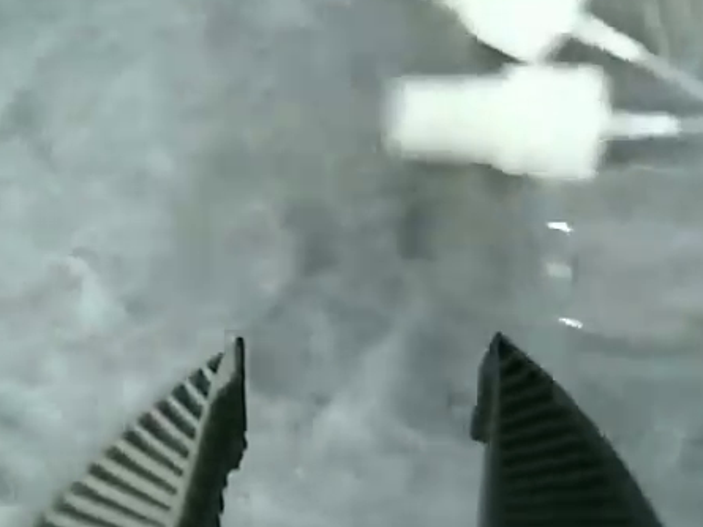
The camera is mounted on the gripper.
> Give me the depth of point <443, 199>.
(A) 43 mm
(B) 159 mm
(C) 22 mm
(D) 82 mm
(B)
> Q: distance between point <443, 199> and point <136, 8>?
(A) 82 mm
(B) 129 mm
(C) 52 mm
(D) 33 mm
(A)
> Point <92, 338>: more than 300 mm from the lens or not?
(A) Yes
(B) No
(B)
